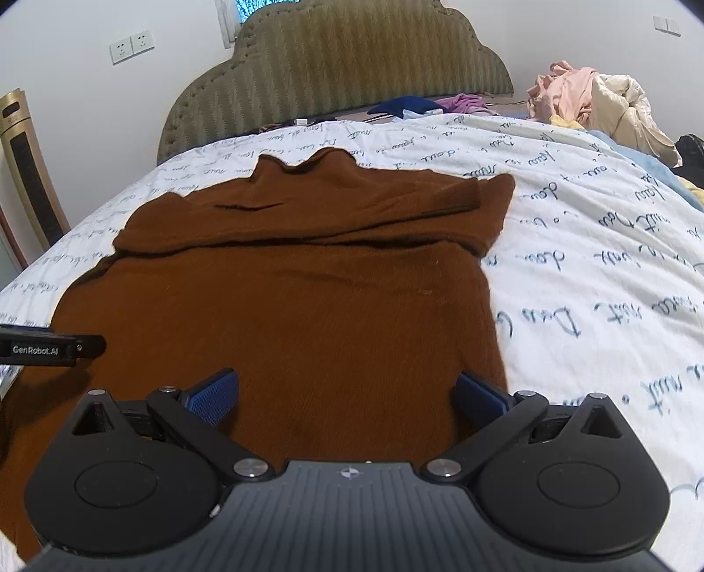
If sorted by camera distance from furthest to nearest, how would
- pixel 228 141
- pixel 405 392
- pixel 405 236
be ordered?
pixel 228 141 > pixel 405 236 > pixel 405 392

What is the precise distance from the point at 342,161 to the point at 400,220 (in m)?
0.19

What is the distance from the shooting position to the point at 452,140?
49.1 centimetres

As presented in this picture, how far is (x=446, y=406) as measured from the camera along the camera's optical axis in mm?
144

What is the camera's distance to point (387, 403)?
0.492 feet

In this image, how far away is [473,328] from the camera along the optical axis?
0.18 meters

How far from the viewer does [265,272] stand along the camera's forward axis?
0.821 feet

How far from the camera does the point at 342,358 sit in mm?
176

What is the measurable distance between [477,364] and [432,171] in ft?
0.95

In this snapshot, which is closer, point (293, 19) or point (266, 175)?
point (266, 175)

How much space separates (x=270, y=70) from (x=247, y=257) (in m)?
1.19

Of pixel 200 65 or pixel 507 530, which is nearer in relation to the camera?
pixel 507 530

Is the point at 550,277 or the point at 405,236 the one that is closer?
the point at 550,277

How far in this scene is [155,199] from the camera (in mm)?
381

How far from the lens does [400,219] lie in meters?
0.28

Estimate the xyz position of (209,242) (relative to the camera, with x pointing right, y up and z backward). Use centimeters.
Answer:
(-14.0, 4.3, -30.1)

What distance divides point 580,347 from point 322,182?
13.42 inches

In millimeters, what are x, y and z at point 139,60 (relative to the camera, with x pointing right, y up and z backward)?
(-794, 858, -824)

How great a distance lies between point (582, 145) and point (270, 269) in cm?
50.8

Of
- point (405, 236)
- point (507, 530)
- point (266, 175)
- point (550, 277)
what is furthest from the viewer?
point (266, 175)

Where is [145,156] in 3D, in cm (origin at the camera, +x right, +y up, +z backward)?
(-79.6, 50.8, -102.2)

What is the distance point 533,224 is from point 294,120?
3.731 feet

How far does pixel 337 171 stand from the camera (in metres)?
0.41
